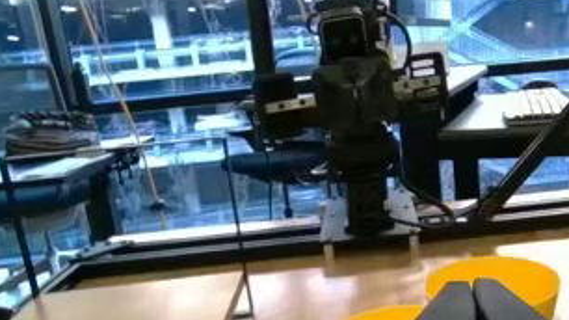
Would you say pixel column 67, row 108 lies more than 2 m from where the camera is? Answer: Yes
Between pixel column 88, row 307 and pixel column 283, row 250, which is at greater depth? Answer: pixel column 283, row 250
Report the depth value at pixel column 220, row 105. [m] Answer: 3.29
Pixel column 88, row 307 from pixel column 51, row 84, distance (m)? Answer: 2.89
